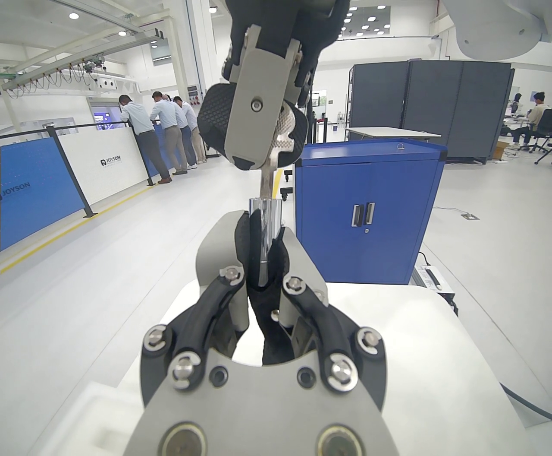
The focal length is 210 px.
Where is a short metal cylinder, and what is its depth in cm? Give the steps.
Position in the image: (269, 208)
Opposite edges: (265, 198), (265, 285)
Span in pixels = 285 - 198 = 87 px
True span ~ 4.7 cm
Depth = focal length * true span / span in pixels = 210 * 4.7 / 87 = 11.3 cm
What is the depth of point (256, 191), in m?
3.085
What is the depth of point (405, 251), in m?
1.027
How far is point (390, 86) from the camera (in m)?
3.265
